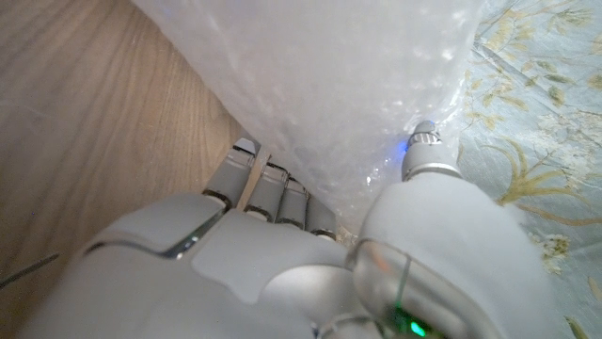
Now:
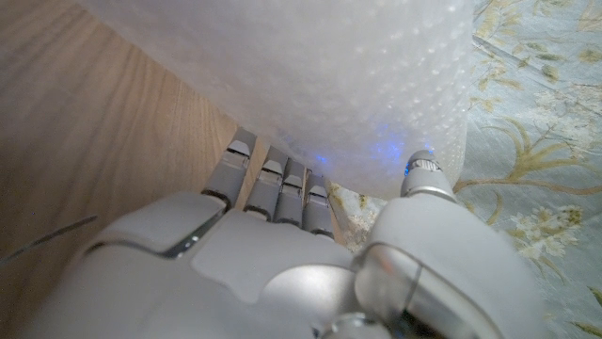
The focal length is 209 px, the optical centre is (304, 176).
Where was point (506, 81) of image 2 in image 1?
[511, 99]
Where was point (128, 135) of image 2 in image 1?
[103, 154]
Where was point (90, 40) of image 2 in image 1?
[68, 46]
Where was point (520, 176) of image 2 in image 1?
[513, 200]
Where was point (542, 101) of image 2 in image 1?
[544, 124]
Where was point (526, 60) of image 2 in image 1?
[534, 79]
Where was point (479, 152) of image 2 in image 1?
[475, 170]
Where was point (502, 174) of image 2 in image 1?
[496, 196]
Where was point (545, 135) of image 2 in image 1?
[542, 160]
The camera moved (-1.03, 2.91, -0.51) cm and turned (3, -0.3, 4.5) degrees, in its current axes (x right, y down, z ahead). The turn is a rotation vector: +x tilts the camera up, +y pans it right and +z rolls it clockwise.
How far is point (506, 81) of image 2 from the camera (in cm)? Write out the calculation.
In image 1: (511, 99)
Lens distortion: small, but non-square pixels can throw off triangulation
Depth by eye ≈ 44.6 cm
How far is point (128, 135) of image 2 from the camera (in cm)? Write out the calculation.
In image 1: (103, 154)
Lens distortion: small
With the camera's turn undone = (103, 154) rotated by (-3, 0.3, -4.5) degrees = (105, 181)
Disparity in y = 181 - 135 = 46 px
Pixels from centre = 181 - 176 = 5 px
Depth = (focal length * move down - pixels from centre * move ahead) / disparity = (209 * 2.91 - 5 * (-0.51)) / 46 = (608.19 - (-2.55)) / 46 = 610.74 / 46 = 13.3 cm
